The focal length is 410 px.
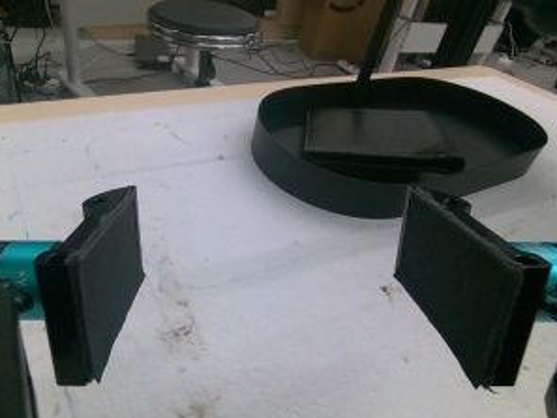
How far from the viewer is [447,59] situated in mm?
1429

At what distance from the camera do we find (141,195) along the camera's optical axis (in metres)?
0.26

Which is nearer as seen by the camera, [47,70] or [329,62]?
[47,70]

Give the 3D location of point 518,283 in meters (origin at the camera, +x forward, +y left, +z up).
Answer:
(0.074, -0.041, -0.013)

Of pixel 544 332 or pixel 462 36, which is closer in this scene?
pixel 544 332

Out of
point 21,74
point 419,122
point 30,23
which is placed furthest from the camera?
point 30,23

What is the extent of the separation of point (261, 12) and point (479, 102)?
2581mm

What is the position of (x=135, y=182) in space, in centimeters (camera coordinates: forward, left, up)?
(27.0, 9.8, 1.8)

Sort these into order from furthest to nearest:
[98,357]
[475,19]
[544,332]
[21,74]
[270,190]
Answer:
[21,74], [475,19], [270,190], [544,332], [98,357]

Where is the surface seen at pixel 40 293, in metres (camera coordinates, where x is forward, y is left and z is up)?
(0.069, 0.043, -0.015)

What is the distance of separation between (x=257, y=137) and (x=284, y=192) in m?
0.05

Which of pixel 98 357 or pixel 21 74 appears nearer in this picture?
pixel 98 357

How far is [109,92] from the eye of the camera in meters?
1.73

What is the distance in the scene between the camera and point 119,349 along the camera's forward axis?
17.4 cm

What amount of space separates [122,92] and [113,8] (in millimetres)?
346

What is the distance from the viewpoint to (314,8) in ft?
8.51

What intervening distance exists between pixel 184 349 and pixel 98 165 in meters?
0.16

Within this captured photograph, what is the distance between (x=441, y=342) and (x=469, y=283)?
150mm

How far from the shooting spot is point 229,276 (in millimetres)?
222

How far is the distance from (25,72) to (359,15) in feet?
6.33

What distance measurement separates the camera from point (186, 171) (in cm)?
29.1

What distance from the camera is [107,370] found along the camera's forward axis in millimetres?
166

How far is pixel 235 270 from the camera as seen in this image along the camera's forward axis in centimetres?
22.7
